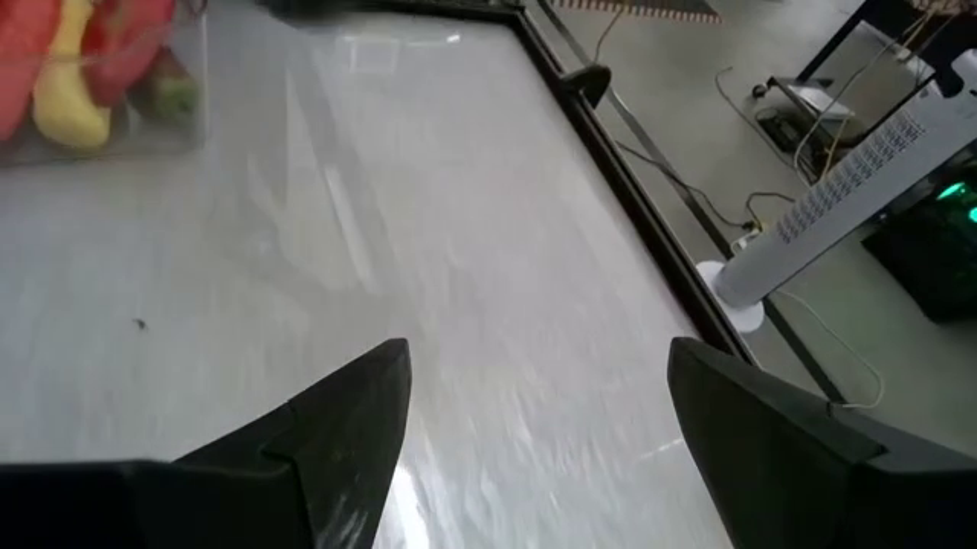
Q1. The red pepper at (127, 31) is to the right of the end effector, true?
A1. No.

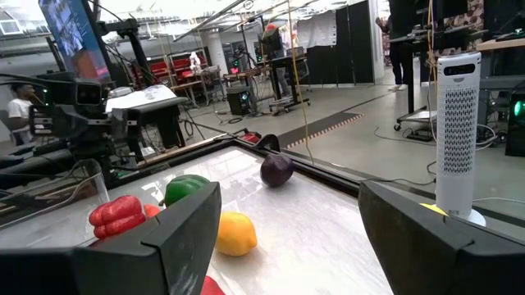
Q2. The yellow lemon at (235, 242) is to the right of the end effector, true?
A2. No.

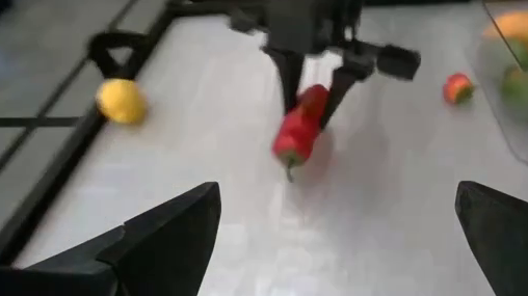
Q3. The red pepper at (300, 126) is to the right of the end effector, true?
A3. No.

